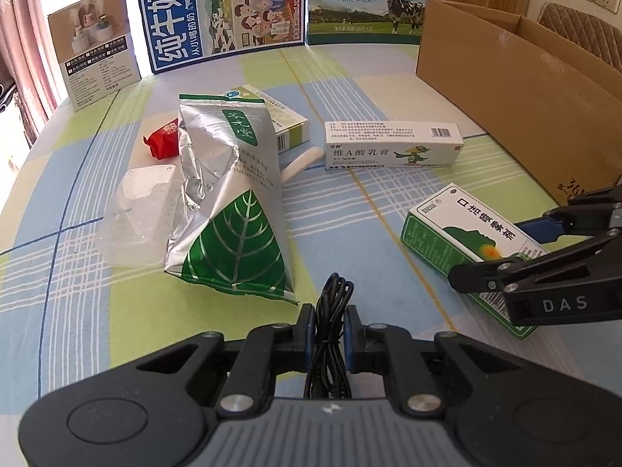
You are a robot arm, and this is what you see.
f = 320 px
The width across the long ointment box at 393,146 works out to 4 centimeters.
The Euclidean distance from the green leaf at 240,247 to the open cardboard box at 530,103 measures 30 centimeters.
From the look of it, the green leaf is 18 centimeters from the camera.
